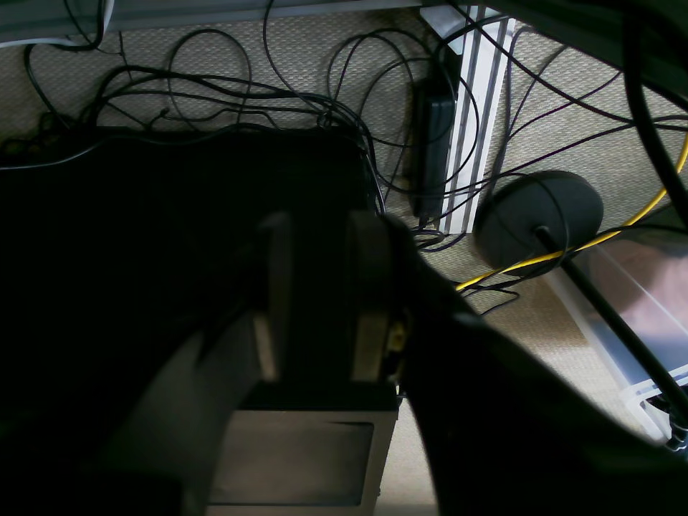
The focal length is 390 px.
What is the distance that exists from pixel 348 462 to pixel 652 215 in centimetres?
75.4

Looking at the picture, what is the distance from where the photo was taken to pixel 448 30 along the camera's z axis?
1.693ft

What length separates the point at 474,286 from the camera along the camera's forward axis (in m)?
0.781

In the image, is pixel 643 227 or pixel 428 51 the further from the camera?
pixel 643 227

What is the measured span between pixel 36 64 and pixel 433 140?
0.589 metres

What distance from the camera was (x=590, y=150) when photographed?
655 mm

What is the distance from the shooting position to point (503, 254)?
2.407 ft

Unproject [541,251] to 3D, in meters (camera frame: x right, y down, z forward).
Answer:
(0.355, -0.012, 0.716)

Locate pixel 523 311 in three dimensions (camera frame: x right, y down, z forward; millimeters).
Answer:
(371, 111, 819)

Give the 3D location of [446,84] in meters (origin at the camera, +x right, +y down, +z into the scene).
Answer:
(0.146, -0.247, 0.562)

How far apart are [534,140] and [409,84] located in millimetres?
235

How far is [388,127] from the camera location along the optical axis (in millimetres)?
602

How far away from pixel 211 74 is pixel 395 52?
26.4 cm

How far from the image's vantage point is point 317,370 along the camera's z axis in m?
0.262

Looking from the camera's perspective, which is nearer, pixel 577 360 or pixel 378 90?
pixel 378 90

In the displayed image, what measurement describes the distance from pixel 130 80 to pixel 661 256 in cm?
95.2

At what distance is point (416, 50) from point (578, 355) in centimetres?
75.1

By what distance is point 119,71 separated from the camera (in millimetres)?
549

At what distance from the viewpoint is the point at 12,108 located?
57.9 cm

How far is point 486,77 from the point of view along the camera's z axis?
55.8cm
